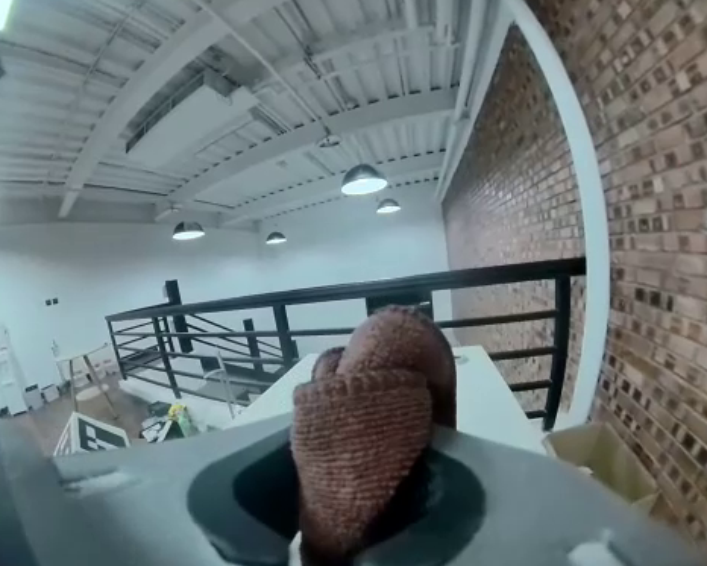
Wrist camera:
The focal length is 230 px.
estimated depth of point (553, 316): 0.84m
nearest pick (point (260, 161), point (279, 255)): Point (260, 161)
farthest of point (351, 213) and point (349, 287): Point (351, 213)
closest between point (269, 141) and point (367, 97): Point (367, 97)
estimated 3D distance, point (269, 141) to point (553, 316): 3.50m
